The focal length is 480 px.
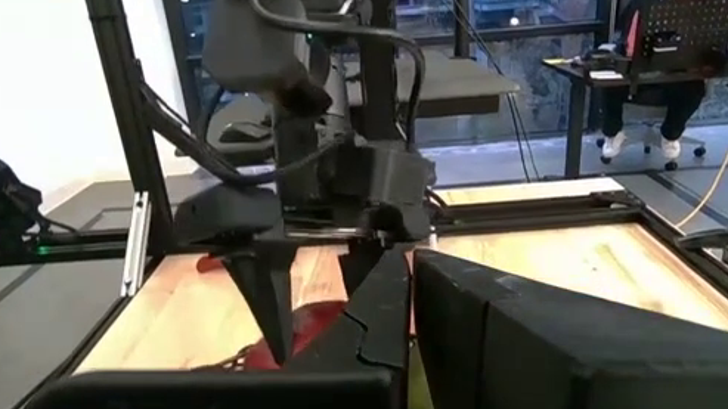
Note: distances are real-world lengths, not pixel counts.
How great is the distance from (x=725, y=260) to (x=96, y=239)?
888 mm

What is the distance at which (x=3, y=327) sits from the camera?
2.046 m

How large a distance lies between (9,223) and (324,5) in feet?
2.325

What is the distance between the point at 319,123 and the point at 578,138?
268.9cm

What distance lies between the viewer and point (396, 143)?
32.3 cm

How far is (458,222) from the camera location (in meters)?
0.727

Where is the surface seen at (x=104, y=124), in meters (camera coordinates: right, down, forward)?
(-1.797, -0.552, 3.262)

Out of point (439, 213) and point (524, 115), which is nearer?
point (439, 213)

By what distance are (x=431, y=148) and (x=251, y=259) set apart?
10.982 feet

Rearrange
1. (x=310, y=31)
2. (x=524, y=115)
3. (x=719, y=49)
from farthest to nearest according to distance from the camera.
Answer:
(x=524, y=115) → (x=719, y=49) → (x=310, y=31)

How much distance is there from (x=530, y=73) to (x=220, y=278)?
331.5 cm

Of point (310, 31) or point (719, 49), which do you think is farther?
point (719, 49)

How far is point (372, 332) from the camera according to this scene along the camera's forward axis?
0.223 ft

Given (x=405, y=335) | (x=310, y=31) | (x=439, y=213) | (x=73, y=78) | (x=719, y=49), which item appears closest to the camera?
(x=405, y=335)

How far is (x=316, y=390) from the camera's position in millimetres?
35

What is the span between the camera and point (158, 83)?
344.0cm

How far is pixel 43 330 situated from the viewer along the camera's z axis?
2.014 m

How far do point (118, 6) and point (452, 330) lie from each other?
0.682m

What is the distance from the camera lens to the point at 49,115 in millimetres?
2888

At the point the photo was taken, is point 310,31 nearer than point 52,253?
Yes

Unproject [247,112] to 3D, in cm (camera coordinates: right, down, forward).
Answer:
(-31.3, -24.6, 127.4)

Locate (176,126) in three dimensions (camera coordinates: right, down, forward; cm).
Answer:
(-26.5, -11.1, 66.9)

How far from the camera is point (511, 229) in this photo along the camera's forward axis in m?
0.708
